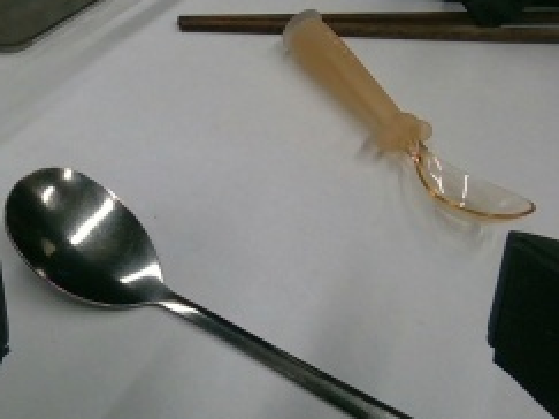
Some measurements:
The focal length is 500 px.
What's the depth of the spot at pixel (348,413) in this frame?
14 cm.
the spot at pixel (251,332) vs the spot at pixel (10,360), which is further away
The spot at pixel (251,332).
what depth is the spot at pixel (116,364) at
13 cm.
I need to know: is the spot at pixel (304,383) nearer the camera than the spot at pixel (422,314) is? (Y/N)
Y.
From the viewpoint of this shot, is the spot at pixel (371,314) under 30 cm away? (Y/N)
Y.
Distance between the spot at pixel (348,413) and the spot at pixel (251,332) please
3 cm.
